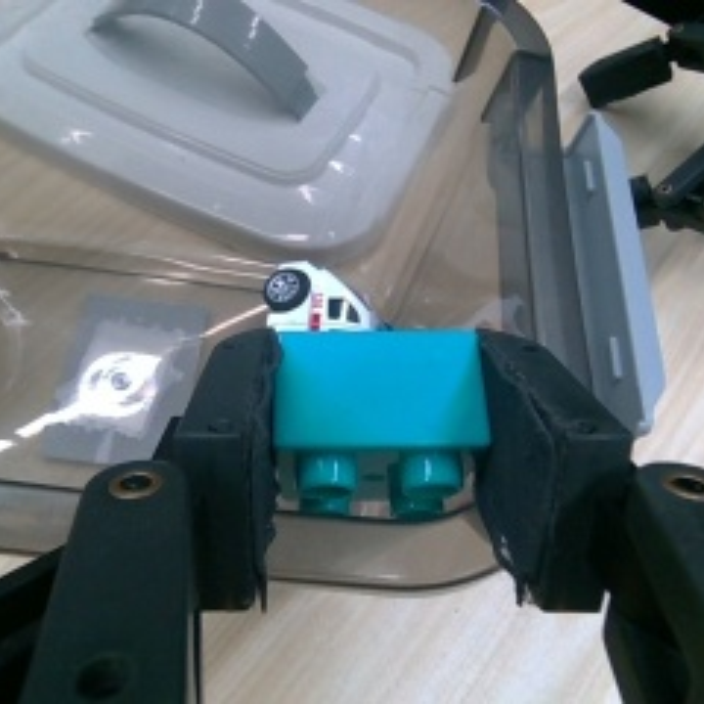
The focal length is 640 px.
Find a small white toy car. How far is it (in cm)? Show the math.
Location: (315, 303)
Opposite edges: (265, 296), (359, 296)
Span in pixels = 359 - 265 = 94 px
Physical span ~ 3.2 cm
Depth = focal length * physical span / span in pixels = 640 * 3.2 / 94 = 21.8 cm
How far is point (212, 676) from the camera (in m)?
0.20
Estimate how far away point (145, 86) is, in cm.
31.3
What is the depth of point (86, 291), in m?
0.27
